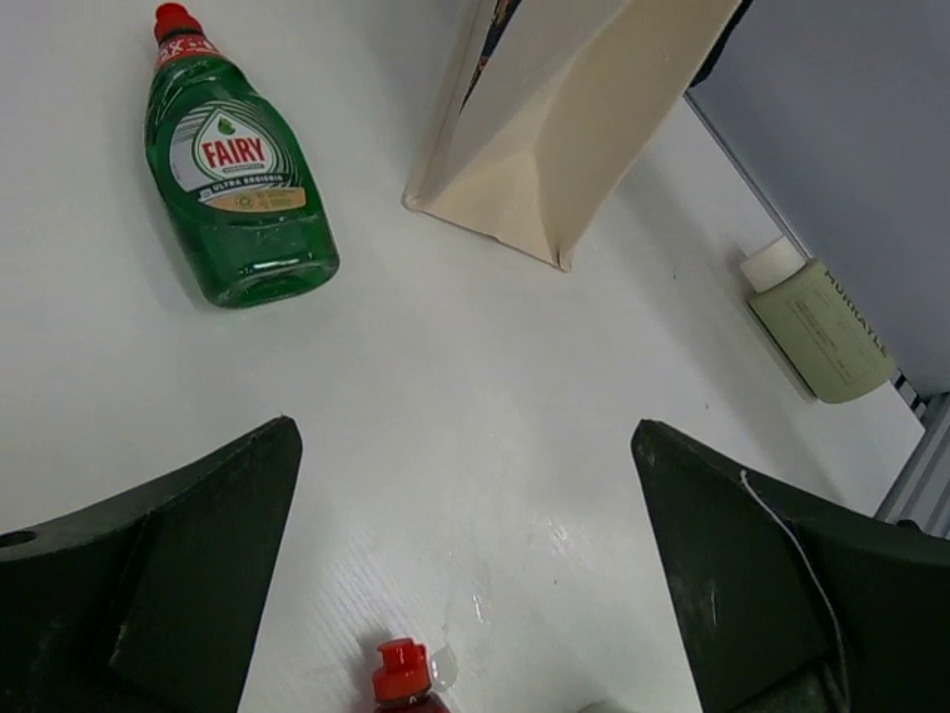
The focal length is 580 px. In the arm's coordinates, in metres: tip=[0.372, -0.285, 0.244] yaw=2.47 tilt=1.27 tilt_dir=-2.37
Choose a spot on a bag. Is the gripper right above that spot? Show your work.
Bag: at (572, 119)
Where the gripper would land: (322, 523)
Gap right in the picture ≈ 0.110 m
Gap up in the picture ≈ 0.244 m
Picture right, in the arm's axes = (cos(yaw), sin(yaw)) = (cos(2.47), sin(2.47)) = (-0.783, 0.622)
Picture up, in the arm's axes = (-sin(yaw), cos(yaw)) = (-0.622, -0.783)
Move = gap right * picture right + gap up * picture up = 0.110 * (-0.783, 0.622) + 0.244 * (-0.622, -0.783) = (-0.238, -0.123) m
New position = tip + move = (0.372, -0.285) + (-0.238, -0.123) = (0.134, -0.408) m
Length of the move = sqrt((-0.238)^2 + (-0.123)^2) = 0.268 m
Lined up (within 0.02 m)? 0.268 >= 0.02, so no
